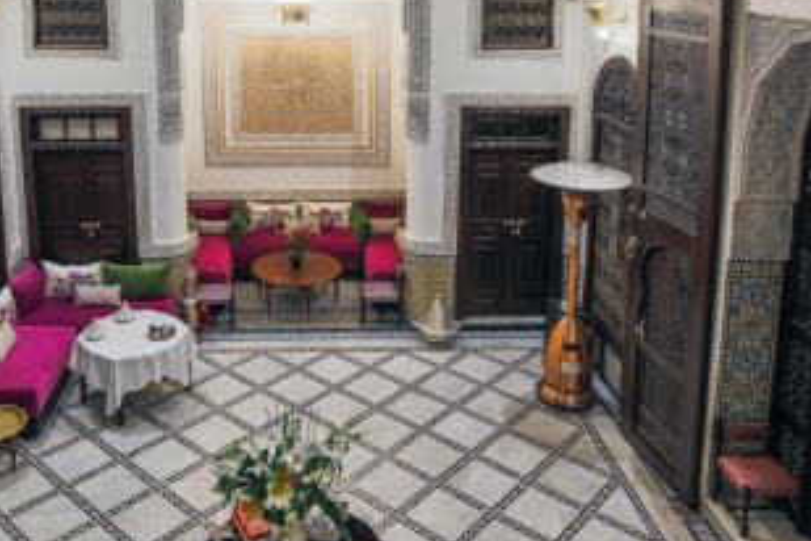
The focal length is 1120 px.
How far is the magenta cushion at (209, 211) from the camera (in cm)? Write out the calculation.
Edges: (188, 209), (231, 209)
Actual size: about 40.6 cm
Apparent size = 231 - 188 = 43 px
Depth = focal length * actual size / apparent size = 1120 * 40.6 / 43 = 1057.5 cm
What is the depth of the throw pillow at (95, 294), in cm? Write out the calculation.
Edges: (75, 294), (121, 297)
Actual size: about 35.1 cm
Apparent size = sqrt((121 - 75)^2 + (297 - 294)^2) = 46 px
Depth = focal length * actual size / apparent size = 1120 * 35.1 / 46 = 854.6 cm
